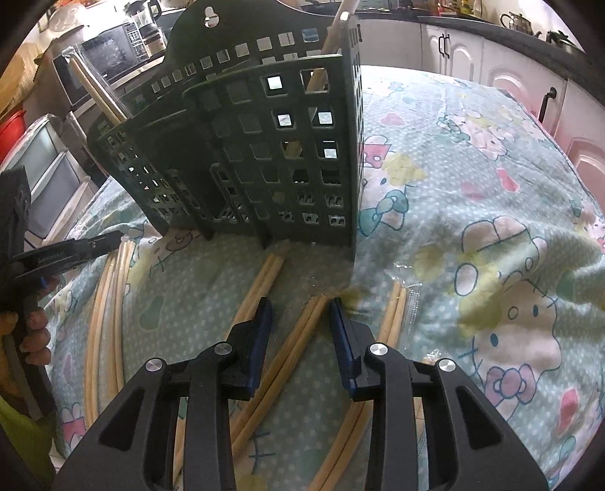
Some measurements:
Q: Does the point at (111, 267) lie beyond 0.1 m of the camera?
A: yes
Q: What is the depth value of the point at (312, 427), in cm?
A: 8.5 cm
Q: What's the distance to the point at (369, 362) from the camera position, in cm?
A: 7.3 cm
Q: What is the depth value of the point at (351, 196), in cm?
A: 9.8 cm
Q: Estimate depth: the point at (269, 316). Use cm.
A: 11.4 cm
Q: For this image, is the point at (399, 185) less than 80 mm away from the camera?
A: no
